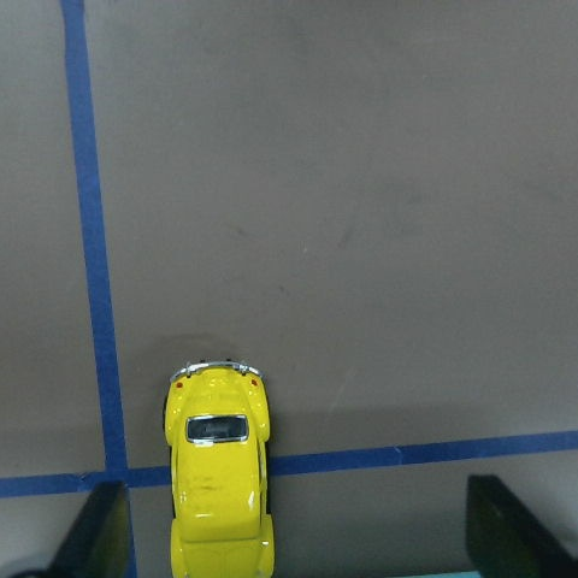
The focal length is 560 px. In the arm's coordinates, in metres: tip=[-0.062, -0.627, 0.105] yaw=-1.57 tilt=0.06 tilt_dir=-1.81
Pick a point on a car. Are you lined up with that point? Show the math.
Car: pixel (216, 408)
Going straight down, the gripper lands at: (268, 398)
Gap right in the picture ≈ -0.024 m
Gap up in the picture ≈ -0.001 m
Picture right, in the arm's axes = (cos(yaw), sin(yaw)) = (cos(-1.57), sin(-1.57)) = (0.001, -1.000)
Picture up, in the arm's axes = (-sin(yaw), cos(yaw)) = (1.000, 0.001)
Move = gap right × picture right + gap up × picture up = -0.024 × (0.001, -1.000) + (-0.001) × (1.000, 0.001) = (-0.001, 0.024) m
New position = tip + move = (-0.062, -0.627) + (-0.001, 0.024) = (-0.063, -0.603) m
Distance to move = √((-0.001)² + 0.024²) = 0.024 m
Lined up (within 0.02 m)? 0.024 ≥ 0.02, so no
